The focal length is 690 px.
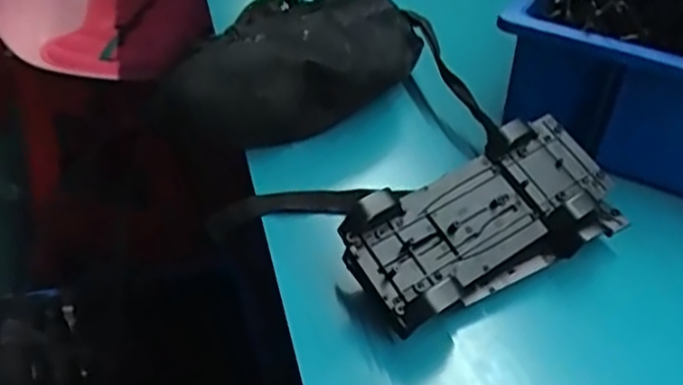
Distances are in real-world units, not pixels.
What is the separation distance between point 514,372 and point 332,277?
0.129m

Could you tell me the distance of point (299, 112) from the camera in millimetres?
550

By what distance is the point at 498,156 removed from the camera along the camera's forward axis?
487 millimetres

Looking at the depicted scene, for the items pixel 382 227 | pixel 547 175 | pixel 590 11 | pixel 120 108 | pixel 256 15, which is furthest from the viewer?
pixel 120 108

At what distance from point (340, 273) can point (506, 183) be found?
0.131m

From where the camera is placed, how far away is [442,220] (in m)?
0.448

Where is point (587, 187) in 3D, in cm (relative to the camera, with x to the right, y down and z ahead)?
(17.2, -0.3, 48.0)

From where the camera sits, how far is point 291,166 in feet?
1.898

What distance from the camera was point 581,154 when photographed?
49.7 centimetres

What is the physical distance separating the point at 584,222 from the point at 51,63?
92.1 centimetres

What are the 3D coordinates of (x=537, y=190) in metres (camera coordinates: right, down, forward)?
(0.134, -0.002, 0.472)

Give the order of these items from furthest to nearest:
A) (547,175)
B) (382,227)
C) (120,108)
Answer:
(120,108), (547,175), (382,227)

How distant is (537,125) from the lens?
50.1cm

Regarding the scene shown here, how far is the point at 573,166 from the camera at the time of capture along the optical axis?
489 mm

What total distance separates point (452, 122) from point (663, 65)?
20.9 cm

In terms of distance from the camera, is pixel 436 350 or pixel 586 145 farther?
pixel 586 145

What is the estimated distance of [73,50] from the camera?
3.545 ft

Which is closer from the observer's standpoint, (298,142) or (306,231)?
(306,231)

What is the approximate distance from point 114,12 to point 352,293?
103.6cm

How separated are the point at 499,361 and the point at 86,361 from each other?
516 millimetres

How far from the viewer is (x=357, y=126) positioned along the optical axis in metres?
0.609

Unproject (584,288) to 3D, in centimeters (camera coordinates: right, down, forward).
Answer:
(16.3, 6.5, 46.2)

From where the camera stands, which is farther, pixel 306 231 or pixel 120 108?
pixel 120 108
